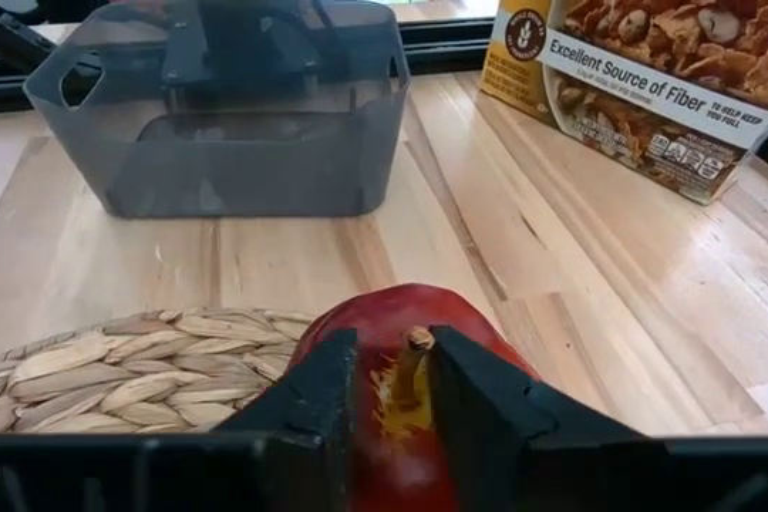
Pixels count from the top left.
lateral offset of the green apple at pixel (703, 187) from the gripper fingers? Not found.
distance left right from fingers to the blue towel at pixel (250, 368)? Not in this picture.
